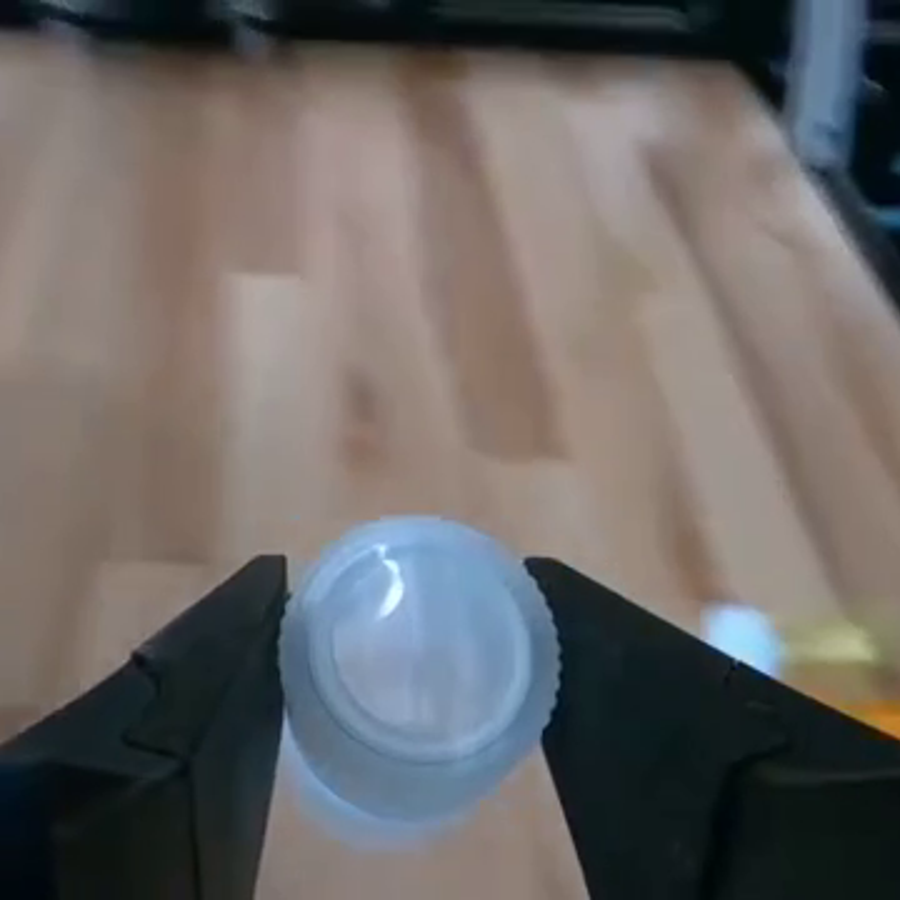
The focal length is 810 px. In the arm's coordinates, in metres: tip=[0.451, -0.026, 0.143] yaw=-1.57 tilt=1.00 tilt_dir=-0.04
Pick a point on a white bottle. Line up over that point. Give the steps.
White bottle: pixel (413, 663)
Spot straight below the gripper: (420, 597)
Gap right in the image ≈ -0.003 m
Gap up in the image ≈ -0.016 m
Image right, in the arm's axes = (cos(yaw), sin(yaw)) = (cos(-1.57), sin(-1.57)) = (0.001, -1.000)
Image up, in the arm's axes = (-sin(yaw), cos(yaw)) = (1.000, 0.001)
Move = gap right × image right + gap up × image up = -0.003 × (0.001, -1.000) + (-0.016) × (1.000, 0.001) = (-0.016, 0.003) m
Target = tip + move = (0.451, -0.026) + (-0.016, 0.003) = (0.435, -0.023) m
Length of the move = √((-0.016)² + 0.003²) = 0.016 m
Lined up before moving (within 0.02 m)? 0.016 < 0.02, so yes
